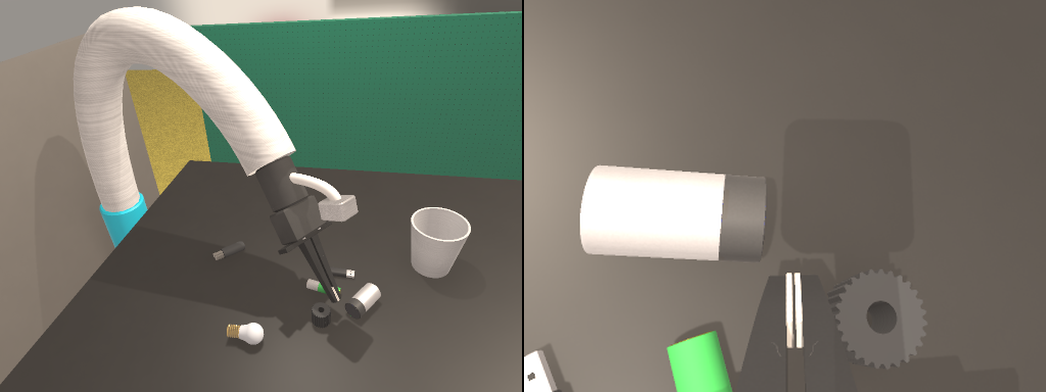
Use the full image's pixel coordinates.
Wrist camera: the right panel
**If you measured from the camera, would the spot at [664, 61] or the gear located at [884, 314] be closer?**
the gear located at [884, 314]

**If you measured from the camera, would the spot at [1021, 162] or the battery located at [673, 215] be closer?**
the battery located at [673, 215]

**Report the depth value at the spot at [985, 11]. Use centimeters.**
19.5 cm

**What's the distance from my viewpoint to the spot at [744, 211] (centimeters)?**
12.9 cm

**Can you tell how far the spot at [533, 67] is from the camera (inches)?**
6.3 in

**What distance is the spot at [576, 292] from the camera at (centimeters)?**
14.2 cm

